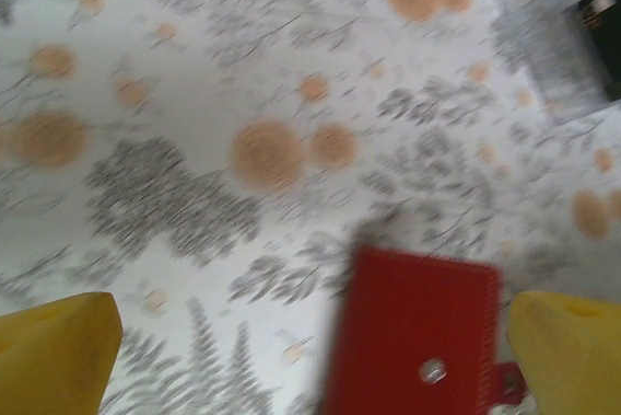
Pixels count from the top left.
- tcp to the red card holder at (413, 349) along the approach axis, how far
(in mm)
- 69 mm
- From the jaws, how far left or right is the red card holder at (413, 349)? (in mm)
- 41 mm right
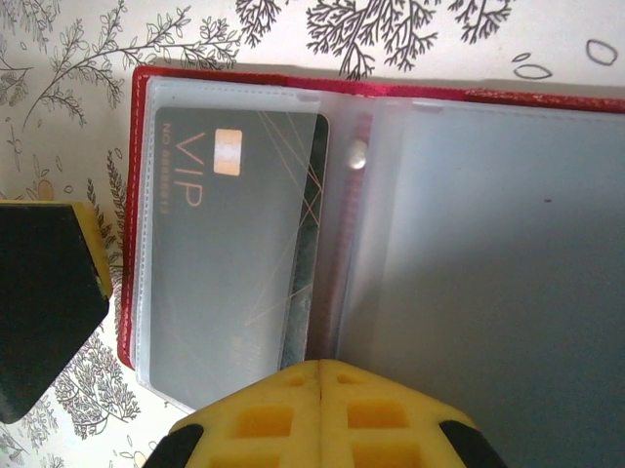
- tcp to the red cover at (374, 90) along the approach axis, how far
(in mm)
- 21 mm
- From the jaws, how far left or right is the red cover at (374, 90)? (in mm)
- 12 mm right
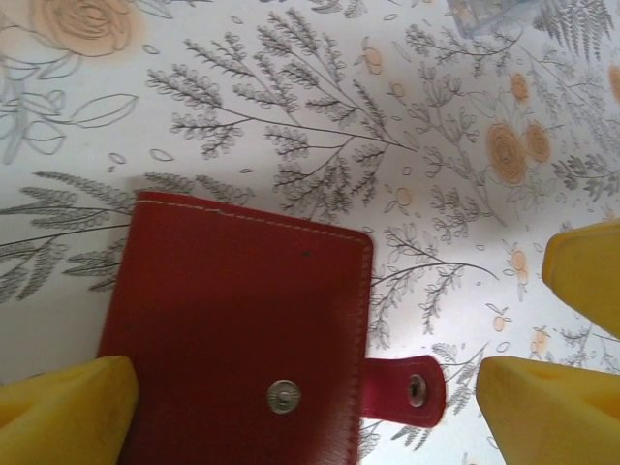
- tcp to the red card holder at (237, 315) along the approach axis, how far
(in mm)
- 15 mm
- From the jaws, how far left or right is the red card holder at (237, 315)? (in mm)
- 23 mm left
